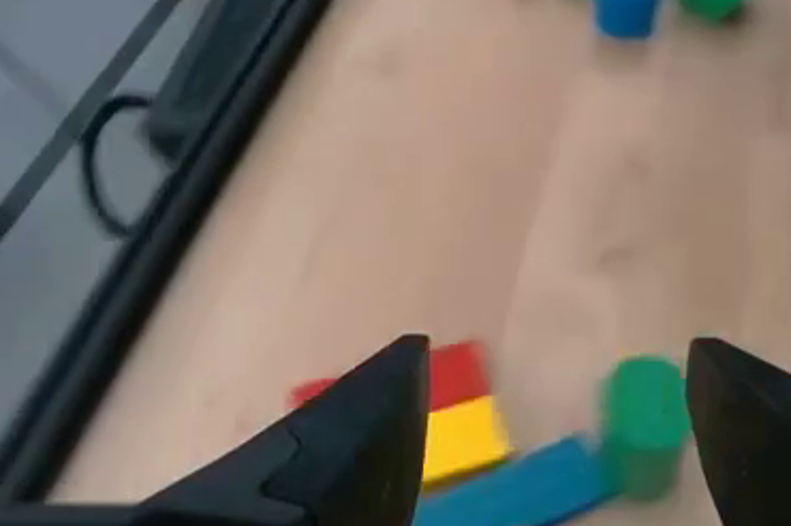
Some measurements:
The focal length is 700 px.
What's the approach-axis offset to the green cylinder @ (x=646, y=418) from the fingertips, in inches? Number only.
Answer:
3.1
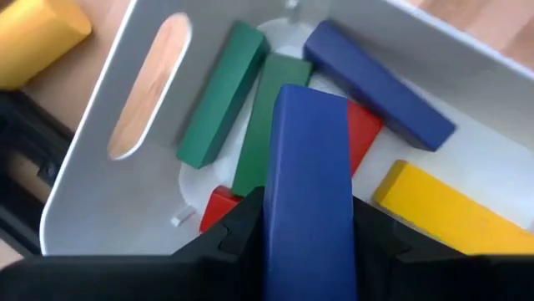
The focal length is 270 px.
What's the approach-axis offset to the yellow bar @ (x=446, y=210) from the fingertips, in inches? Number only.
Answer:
0.4
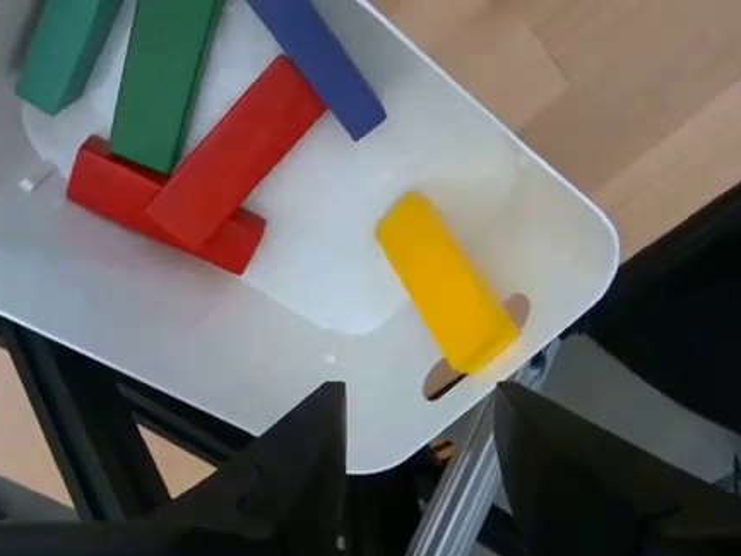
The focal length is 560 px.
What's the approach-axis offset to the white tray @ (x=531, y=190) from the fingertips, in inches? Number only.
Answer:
5.2
